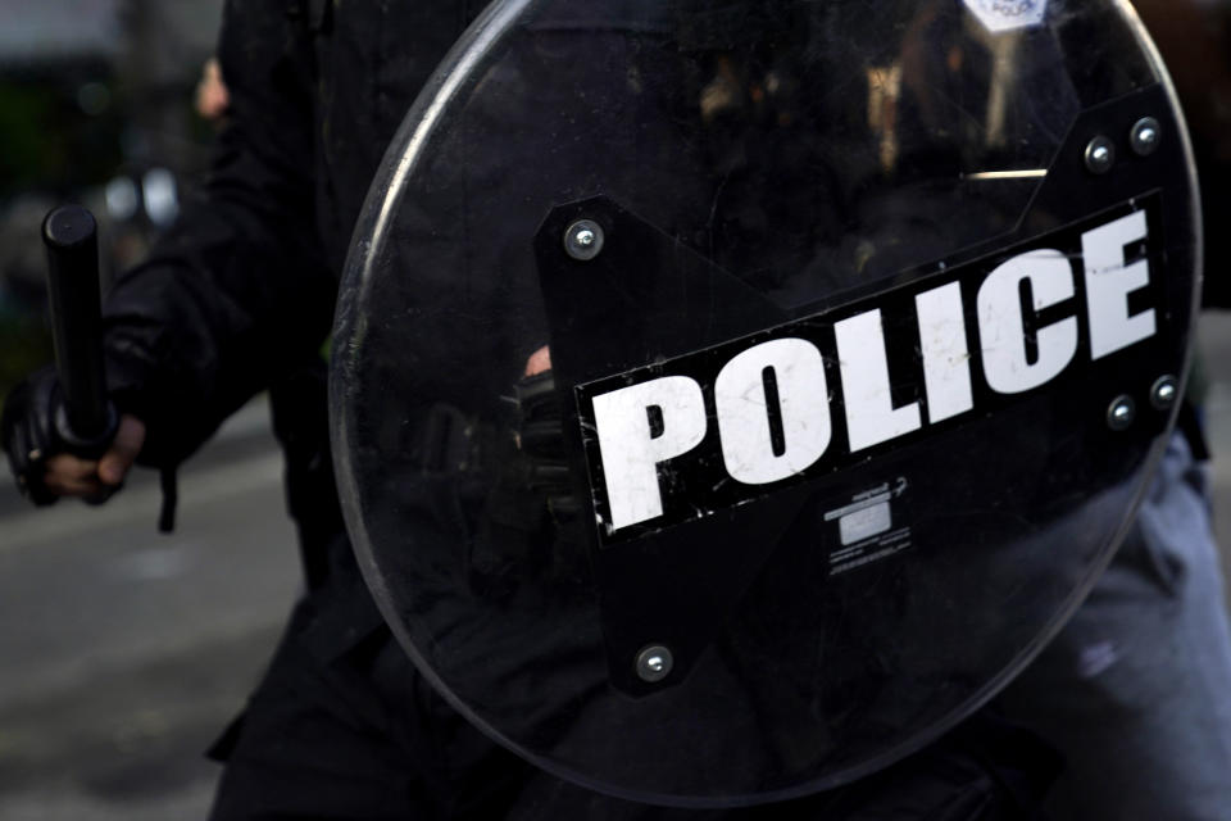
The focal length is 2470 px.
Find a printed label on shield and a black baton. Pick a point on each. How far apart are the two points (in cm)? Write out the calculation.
Printed label on shield: at (863, 379), depth ≈ 169.7 cm
Black baton: at (78, 331), depth ≈ 181.1 cm
Gap across the image ≈ 56.4 cm
Depth gap = 181.1 - 169.7 = 11.4 cm
Straight-line distance = √(gap across the image² + depth gap²) = √(56.4² + 11.4²) = 57.5 cm
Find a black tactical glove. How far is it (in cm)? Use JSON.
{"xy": [544, 444], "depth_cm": 165.4}
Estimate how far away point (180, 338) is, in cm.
211.9
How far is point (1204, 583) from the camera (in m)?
2.266
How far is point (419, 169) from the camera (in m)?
1.607
